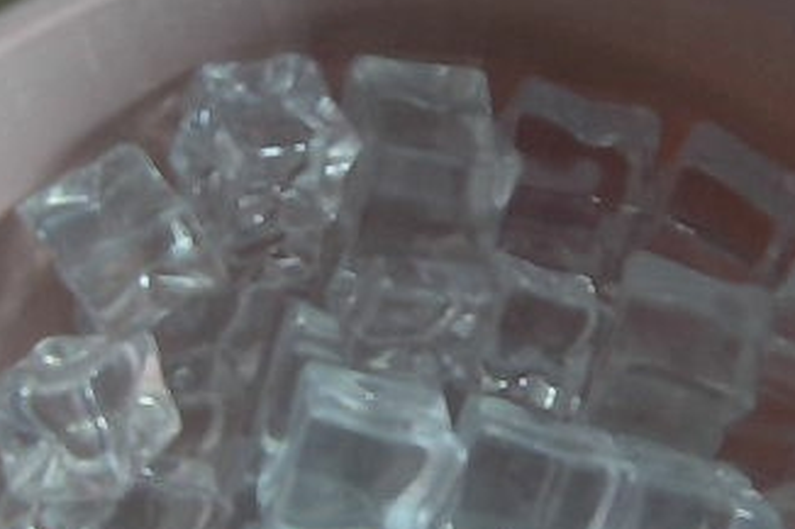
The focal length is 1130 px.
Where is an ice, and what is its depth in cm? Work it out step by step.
Position in the image: (123, 237)
Opposite edges: (80, 169), (165, 311)
Apparent span = sqrt((165 - 80)**2 + (311 - 169)**2) = 165 px
Real span ~ 2.3 cm
Depth = focal length * real span / apparent span = 1130 * 2.3 / 165 = 15.8 cm
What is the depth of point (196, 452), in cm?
16.4
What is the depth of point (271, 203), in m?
0.16
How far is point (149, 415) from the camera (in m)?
0.16
